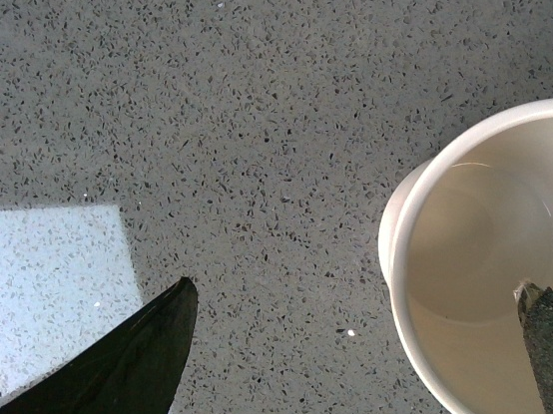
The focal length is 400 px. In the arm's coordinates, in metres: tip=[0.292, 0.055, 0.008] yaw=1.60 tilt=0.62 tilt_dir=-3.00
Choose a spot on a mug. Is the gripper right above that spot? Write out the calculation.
Mug: at (531, 196)
Spot straight below the gripper: (348, 272)
Error right in the picture ≈ 0.081 m
Error up in the picture ≈ 0.037 m
Picture right, in the arm's axes = (cos(yaw), sin(yaw)) = (cos(1.60), sin(1.60)) = (-0.029, 1.000)
Picture up, in the arm's axes = (-sin(yaw), cos(yaw)) = (-1.000, -0.029)
Move = error right · picture right + error up · picture up = 0.081 · (-0.029, 1.000) + 0.037 · (-1.000, -0.029) = (-0.039, 0.080) m
Goal = tip + move = (0.292, 0.055) + (-0.039, 0.080) = (0.253, 0.135) m
Distance to move = √((-0.039)² + 0.080²) = 0.089 m
Lined up (within 0.02 m)? 0.089 ≥ 0.02, so no
